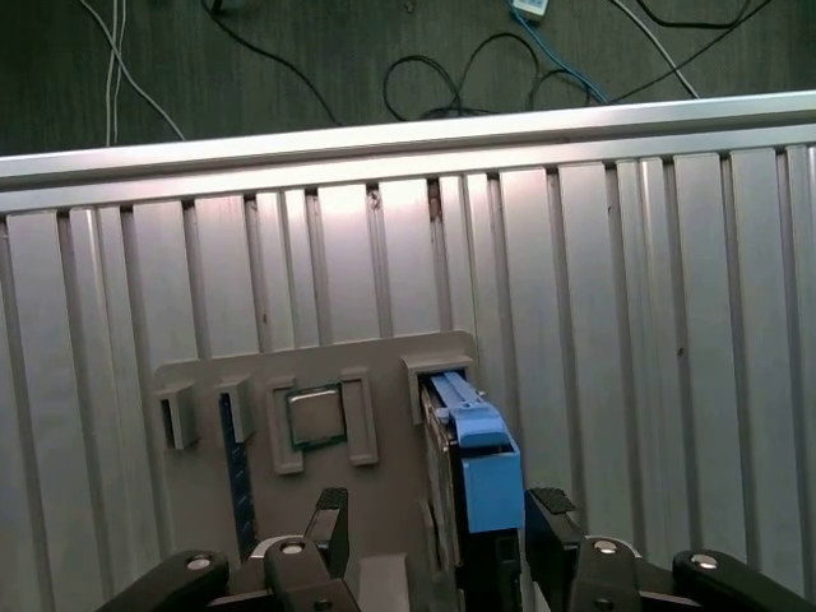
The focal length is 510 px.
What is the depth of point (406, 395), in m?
0.325
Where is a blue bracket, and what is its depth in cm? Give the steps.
Position in the image: (488, 449)
Edge pixels: (460, 456), (513, 441)
Span in the image = √((513 - 460)² + (456 - 441)²) = 55 px
Actual span ≈ 2.0 cm
Distance = focal length · actual span / span in the image = 510 · 2.0 / 55 = 18.5 cm
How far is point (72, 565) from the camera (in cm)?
32.9
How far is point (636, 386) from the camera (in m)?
0.342
